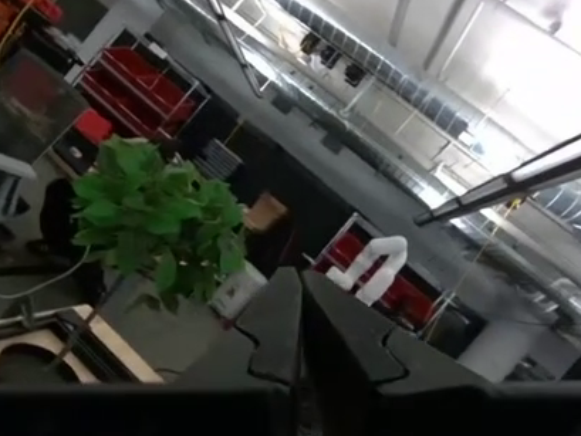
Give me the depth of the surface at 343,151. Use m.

5.27 metres

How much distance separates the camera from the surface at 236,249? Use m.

0.55 metres

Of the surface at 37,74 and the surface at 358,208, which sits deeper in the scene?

the surface at 358,208

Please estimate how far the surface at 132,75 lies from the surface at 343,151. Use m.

2.46 metres

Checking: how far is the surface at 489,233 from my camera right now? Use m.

5.11 metres

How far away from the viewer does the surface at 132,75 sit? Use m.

4.84 metres

